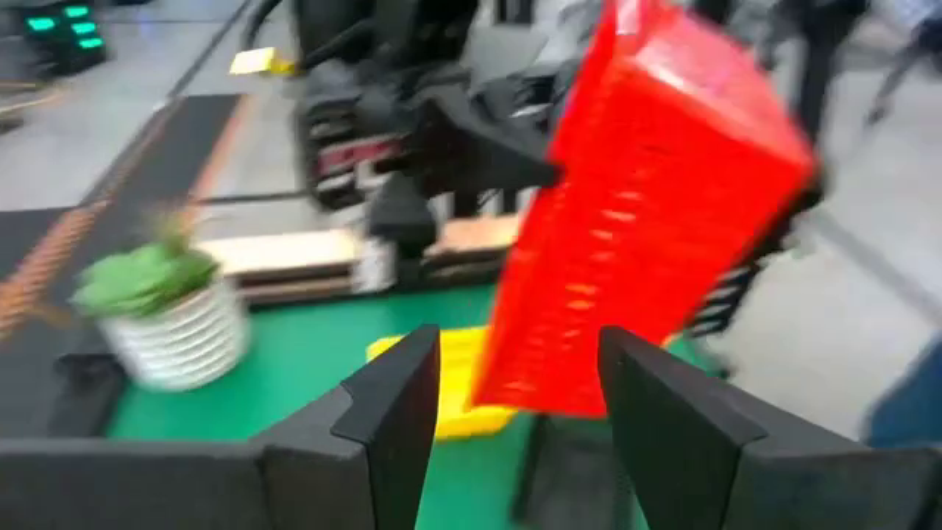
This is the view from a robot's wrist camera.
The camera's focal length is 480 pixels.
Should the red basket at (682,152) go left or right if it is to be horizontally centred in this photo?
left
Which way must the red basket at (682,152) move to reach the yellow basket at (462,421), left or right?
left
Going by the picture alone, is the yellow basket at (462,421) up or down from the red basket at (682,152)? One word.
down
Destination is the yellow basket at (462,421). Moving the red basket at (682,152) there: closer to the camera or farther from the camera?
farther
